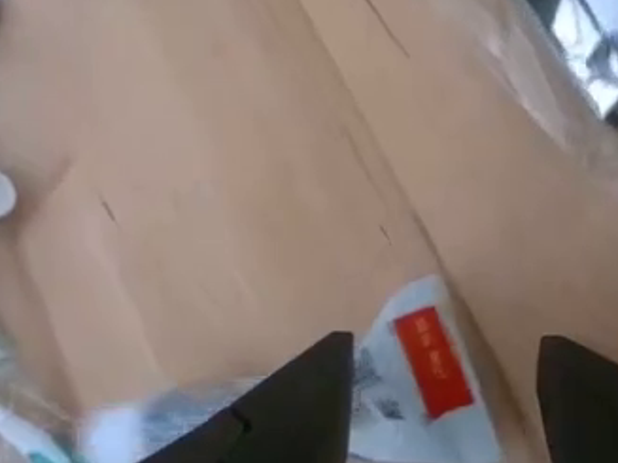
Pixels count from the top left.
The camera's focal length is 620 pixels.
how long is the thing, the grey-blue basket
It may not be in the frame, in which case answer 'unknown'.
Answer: unknown
Find the red label. Give the pixel, then the depth in millimetres. It may not be in the frame, in which case answer 'unknown'.
Answer: (429, 378), 123 mm
